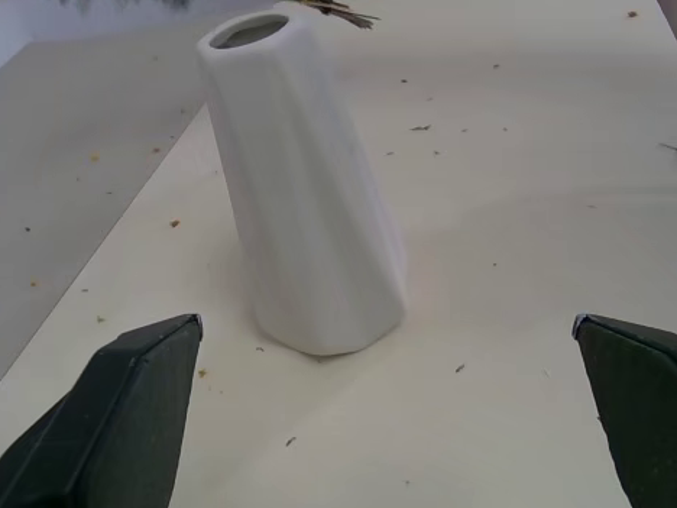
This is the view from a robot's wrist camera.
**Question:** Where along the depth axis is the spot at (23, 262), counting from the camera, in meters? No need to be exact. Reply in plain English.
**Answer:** The camera is separated from the spot at (23, 262) by 0.40 m.

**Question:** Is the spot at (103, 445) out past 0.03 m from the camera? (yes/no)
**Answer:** Yes

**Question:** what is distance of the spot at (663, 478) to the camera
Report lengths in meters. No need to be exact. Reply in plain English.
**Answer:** In this image, the depth of the spot at (663, 478) is roughly 0.08 m.

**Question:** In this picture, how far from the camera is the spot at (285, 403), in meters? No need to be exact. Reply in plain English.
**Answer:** The camera's distance to the spot at (285, 403) comes out to 0.25 m.

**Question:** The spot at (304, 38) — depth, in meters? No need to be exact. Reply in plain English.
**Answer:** The camera sees the spot at (304, 38) at a depth of 0.20 m.

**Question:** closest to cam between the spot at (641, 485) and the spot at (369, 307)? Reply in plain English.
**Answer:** Looking at the spot at (641, 485) and the spot at (369, 307), the camera sits closer to the spot at (641, 485).

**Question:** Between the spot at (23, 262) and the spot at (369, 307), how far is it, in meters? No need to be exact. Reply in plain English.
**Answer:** The straight-line distance between the spot at (369, 307) and the spot at (23, 262) is 0.27 m.

